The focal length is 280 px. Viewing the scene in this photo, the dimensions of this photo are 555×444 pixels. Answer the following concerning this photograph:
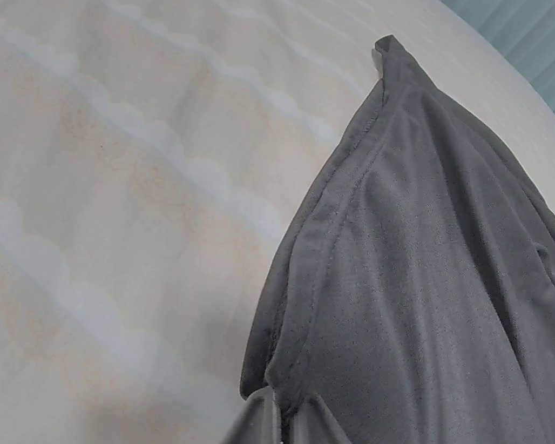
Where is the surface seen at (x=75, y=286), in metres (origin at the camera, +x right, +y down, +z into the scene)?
(-0.077, 0.023, 0.091)

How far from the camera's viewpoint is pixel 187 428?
0.080 meters

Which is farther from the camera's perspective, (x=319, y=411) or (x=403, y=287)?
(x=403, y=287)

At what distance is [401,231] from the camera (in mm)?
140

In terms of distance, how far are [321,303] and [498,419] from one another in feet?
0.473

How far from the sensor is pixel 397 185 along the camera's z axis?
0.519 ft

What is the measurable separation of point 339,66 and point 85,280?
239 millimetres

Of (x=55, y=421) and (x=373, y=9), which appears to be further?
(x=373, y=9)

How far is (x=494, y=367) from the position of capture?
0.428ft

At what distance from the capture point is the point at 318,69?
0.685 feet

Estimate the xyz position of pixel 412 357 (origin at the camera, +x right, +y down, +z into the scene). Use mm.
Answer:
(64, 63, 114)

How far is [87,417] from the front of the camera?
7.2cm

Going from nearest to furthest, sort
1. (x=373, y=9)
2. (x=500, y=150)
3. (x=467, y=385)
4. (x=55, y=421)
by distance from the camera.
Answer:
(x=55, y=421) < (x=467, y=385) < (x=500, y=150) < (x=373, y=9)

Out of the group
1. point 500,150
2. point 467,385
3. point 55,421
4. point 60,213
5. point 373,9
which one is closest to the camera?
point 55,421

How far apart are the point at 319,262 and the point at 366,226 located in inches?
1.50

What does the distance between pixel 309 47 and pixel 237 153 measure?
14.7 centimetres

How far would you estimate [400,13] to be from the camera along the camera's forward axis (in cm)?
41.4

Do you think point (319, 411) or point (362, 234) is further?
point (362, 234)

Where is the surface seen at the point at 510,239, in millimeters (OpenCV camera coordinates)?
(180, 9, 178)

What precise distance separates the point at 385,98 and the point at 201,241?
7.17 inches

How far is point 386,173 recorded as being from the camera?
161mm

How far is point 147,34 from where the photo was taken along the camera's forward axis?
0.550 ft

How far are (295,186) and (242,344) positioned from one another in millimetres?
82
